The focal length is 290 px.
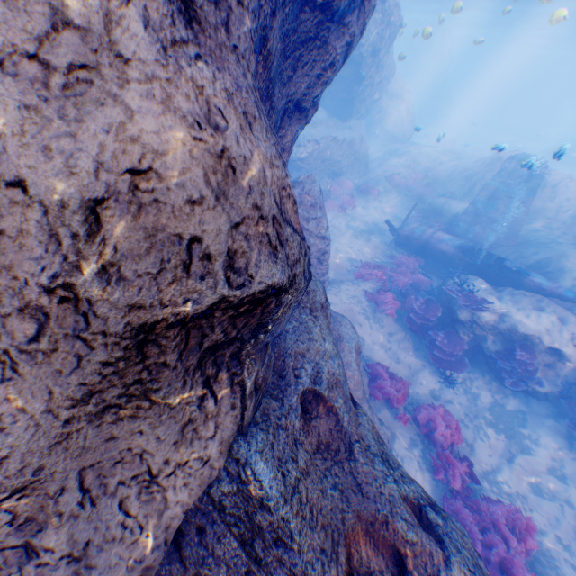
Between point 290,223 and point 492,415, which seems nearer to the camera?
point 290,223

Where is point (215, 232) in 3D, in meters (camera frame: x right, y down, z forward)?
(-0.52, -0.40, 2.07)

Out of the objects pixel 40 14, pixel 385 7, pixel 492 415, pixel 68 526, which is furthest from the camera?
pixel 385 7

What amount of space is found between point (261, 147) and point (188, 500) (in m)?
3.15

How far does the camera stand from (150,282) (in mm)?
1844

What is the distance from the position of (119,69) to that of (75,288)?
131cm

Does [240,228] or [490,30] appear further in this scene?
[490,30]

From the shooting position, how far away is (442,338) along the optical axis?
9969mm

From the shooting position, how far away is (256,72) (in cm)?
327

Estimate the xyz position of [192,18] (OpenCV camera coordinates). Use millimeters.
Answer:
(-687, -1932, 2064)

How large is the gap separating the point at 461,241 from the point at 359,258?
14.3 ft

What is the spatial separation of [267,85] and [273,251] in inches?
120

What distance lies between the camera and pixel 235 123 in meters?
2.17

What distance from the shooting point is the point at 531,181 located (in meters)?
13.6

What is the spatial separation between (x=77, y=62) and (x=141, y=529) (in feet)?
11.0

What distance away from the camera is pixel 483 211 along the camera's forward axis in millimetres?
13883

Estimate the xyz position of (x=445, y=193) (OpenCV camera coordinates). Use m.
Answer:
(10.06, -5.99, 18.34)

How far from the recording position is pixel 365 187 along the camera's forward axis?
757 inches

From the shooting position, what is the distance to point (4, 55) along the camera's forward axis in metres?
1.43

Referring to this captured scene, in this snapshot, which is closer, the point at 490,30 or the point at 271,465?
the point at 271,465

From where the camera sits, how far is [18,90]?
4.80ft

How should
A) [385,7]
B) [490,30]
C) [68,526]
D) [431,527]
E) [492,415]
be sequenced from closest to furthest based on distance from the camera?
[68,526] → [431,527] → [492,415] → [385,7] → [490,30]

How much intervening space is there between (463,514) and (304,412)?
18.3ft
